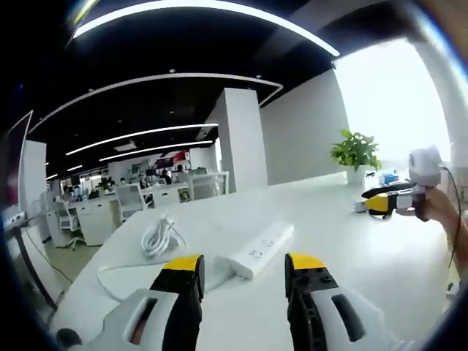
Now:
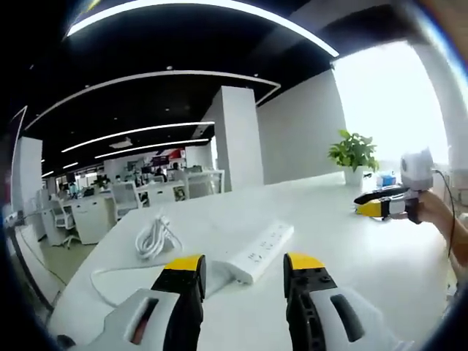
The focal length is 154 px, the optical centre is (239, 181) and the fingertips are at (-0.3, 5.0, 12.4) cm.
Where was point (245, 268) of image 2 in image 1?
[246, 264]
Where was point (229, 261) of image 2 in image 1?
[231, 257]
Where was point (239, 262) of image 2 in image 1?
[240, 259]
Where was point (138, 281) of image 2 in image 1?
[144, 277]
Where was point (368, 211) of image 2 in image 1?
[374, 205]
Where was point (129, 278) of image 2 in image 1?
[135, 274]
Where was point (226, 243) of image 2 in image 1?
[228, 241]
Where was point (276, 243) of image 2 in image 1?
[276, 241]
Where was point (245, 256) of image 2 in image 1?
[246, 253]
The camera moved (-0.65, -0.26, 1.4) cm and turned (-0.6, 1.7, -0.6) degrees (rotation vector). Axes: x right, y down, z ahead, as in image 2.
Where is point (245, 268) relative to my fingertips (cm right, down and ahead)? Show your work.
In image 1: (246, 264)
Lens distortion: too large to triangulate
Depth ~ 21.7 cm
Right of the camera ~ 1.0 cm
Down from the camera ~ 13.9 cm
Offset = (right, down, depth) - fingertips = (1.0, 13.9, 21.7) - (-0.3, 5.0, 12.4) = (1.3, 8.9, 9.3) cm
Is that point where the fingertips would close? no
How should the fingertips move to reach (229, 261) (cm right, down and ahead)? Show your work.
In image 1: (231, 257)
Lens distortion: small
Corrected for the turn = (231, 257) rotated by (0.6, -1.7, 0.6) degrees = (226, 255)
Shift in y = 255 - 261 = -6 px, too small to triangulate
Depth ~ 23.1 cm
Right of the camera ~ -1.6 cm
Down from the camera ~ 13.3 cm
Offset = (right, down, depth) - fingertips = (-1.6, 13.3, 23.1) - (-0.3, 5.0, 12.4) = (-1.3, 8.3, 10.7) cm
Is that point where the fingertips would close? no
